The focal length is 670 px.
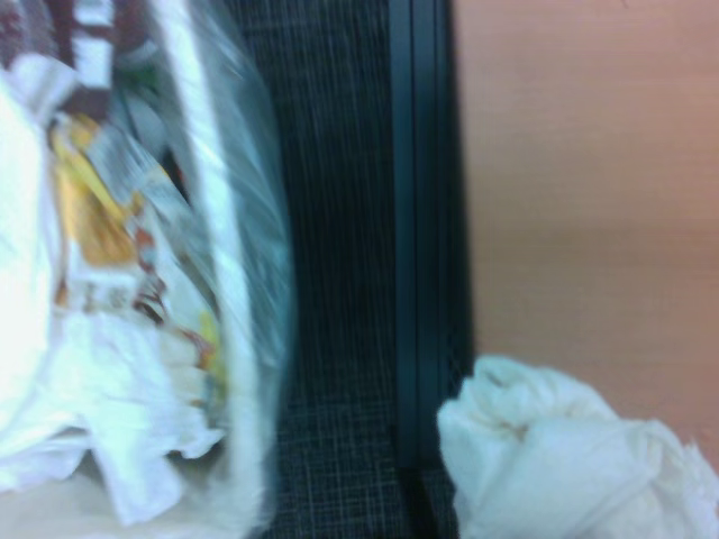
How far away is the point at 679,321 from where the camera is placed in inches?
10.31
